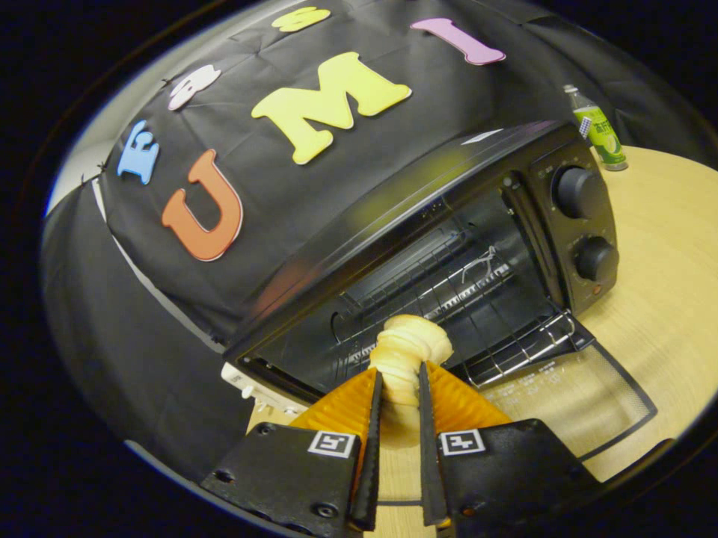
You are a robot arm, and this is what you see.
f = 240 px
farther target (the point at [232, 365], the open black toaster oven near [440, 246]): open black toaster oven near [440, 246]
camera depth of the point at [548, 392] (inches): 5.0
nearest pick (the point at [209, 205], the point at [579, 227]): point at [579, 227]
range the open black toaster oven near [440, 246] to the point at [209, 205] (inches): 26.9
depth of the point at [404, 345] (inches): 5.6
